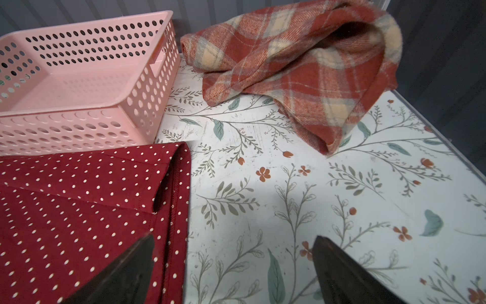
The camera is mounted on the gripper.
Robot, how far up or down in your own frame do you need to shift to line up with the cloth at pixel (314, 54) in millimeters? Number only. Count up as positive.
93

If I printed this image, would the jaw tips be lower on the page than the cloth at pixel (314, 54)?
yes

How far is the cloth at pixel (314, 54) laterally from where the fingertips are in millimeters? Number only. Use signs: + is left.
-107

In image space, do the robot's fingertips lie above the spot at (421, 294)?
yes

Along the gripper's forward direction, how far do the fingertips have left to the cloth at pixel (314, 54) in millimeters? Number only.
207

